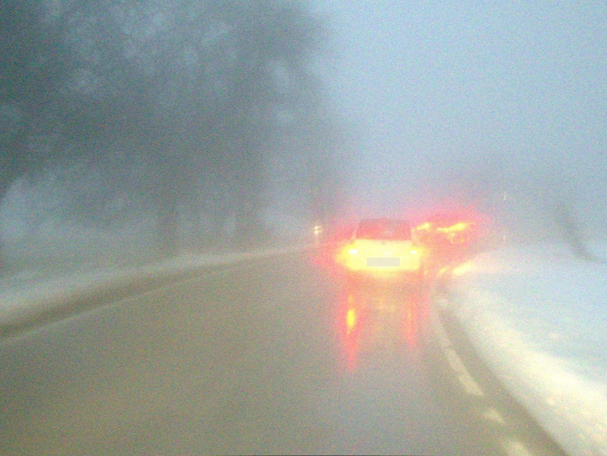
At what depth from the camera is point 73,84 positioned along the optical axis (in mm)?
21923

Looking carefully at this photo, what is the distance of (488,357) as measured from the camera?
44.5ft

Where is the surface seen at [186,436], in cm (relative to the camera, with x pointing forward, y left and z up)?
(865, 78, -137)

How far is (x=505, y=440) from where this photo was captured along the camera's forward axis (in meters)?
8.66

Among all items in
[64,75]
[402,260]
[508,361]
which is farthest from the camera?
[402,260]

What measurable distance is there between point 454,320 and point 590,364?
6.05 m

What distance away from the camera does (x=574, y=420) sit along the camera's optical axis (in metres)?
9.84

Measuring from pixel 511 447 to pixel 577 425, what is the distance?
1.17m

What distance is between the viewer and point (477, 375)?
39.8ft

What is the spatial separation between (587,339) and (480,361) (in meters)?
2.14

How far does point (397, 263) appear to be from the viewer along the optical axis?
26084 millimetres

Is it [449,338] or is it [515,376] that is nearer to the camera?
[515,376]

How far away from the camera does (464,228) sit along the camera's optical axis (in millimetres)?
48926

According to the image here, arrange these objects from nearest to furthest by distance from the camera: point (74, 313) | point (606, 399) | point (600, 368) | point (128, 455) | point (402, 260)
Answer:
point (128, 455) < point (606, 399) < point (600, 368) < point (74, 313) < point (402, 260)

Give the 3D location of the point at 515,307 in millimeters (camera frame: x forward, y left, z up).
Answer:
(18767, -3056, -1139)

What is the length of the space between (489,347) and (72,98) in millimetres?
10151

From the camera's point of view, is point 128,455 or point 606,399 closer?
point 128,455

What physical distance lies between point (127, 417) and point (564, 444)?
308 centimetres

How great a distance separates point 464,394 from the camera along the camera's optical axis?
10.7 metres

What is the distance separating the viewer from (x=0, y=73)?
70.9 feet

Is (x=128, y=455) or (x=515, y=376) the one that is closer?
(x=128, y=455)

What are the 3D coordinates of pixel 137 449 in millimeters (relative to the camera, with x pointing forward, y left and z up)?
(8188, 1044, -1382)

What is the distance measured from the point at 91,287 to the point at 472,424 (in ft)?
45.7
